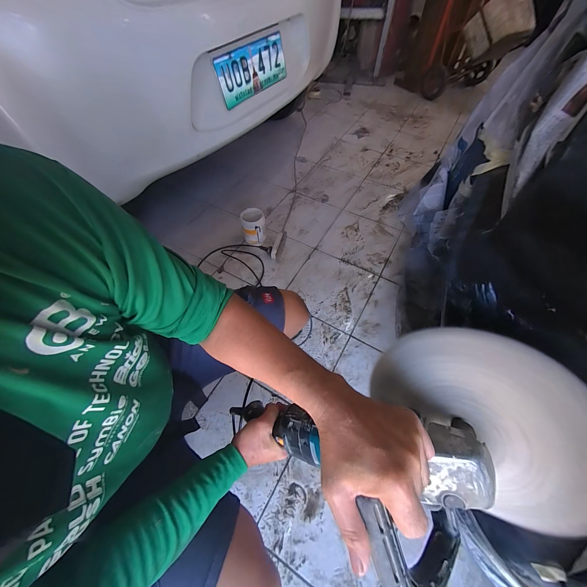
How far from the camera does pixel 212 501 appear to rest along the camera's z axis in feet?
1.20

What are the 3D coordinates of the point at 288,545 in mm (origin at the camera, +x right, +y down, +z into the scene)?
(-12, 600, 587)

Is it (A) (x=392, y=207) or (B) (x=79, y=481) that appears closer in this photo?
(B) (x=79, y=481)

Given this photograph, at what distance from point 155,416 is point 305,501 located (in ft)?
1.65

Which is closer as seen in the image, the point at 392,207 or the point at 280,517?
the point at 280,517

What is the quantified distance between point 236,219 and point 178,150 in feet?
1.45

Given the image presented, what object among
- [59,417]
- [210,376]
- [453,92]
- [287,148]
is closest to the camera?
[59,417]

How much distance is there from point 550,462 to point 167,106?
3.411 ft

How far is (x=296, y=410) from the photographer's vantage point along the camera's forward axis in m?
0.41

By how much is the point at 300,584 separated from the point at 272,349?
62.9 centimetres

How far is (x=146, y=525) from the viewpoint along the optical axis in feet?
1.04

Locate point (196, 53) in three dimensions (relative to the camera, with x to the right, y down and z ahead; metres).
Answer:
(-0.268, -0.662, 0.679)

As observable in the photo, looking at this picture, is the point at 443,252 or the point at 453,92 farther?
the point at 453,92

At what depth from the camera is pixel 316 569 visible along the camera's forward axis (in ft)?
1.85

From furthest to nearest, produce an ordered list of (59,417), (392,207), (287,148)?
(287,148)
(392,207)
(59,417)

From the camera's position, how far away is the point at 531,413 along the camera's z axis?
26.3 cm

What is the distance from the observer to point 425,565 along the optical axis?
0.915ft

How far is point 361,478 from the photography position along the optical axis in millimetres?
215

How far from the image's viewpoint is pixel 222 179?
1209 mm

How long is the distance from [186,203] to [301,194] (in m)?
0.57

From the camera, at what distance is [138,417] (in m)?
0.31

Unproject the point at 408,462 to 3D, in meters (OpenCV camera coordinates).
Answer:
(0.098, 0.144, 0.210)

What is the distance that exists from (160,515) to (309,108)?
2.14 meters
